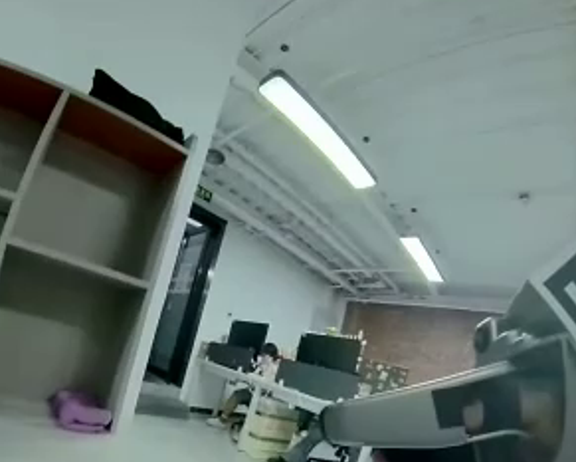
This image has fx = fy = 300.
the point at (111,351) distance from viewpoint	46 cm
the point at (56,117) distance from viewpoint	40 cm
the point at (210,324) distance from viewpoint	361 cm
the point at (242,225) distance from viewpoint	425 cm
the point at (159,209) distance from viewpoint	57 cm
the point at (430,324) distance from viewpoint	479 cm
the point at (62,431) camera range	28 cm
